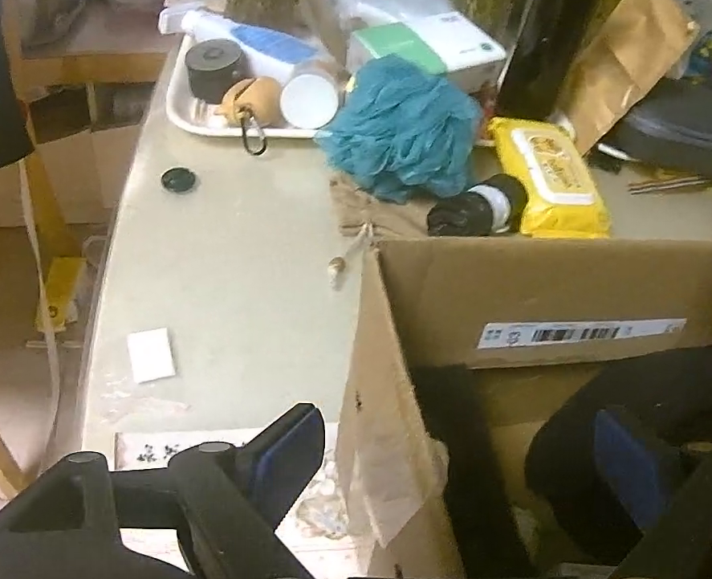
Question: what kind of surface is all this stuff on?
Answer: It's on a cluttered, pale greyish-beige tabletop.

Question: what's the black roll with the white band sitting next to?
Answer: It's right next to the yellow wipes packet.

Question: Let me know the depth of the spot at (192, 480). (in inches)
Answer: 3.5 in

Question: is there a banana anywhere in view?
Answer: No, no banana.

